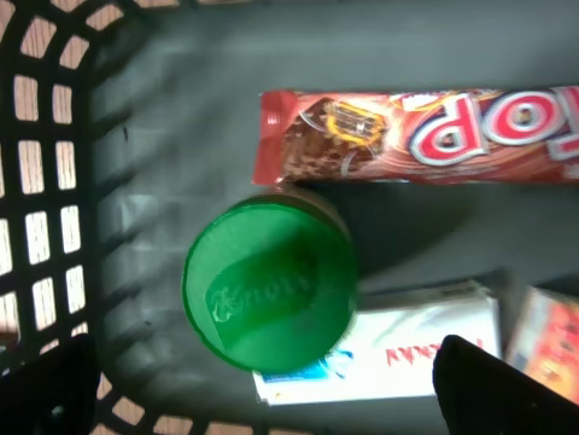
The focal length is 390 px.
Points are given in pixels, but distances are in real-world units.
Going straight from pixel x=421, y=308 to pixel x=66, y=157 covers 7.9 in.
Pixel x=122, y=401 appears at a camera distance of 9.0 in.
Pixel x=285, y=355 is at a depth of 5.7 in.
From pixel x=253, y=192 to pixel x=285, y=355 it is 4.1 in.
